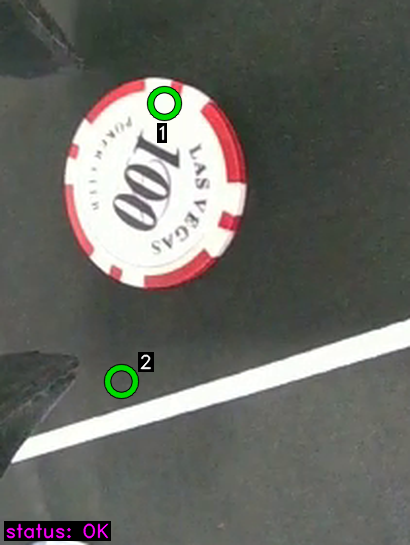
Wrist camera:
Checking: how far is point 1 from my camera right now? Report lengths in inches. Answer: approximately 5.6 inches
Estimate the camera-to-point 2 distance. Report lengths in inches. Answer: approximately 6.1 inches
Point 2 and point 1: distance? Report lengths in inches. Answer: approximately 2.2 inches
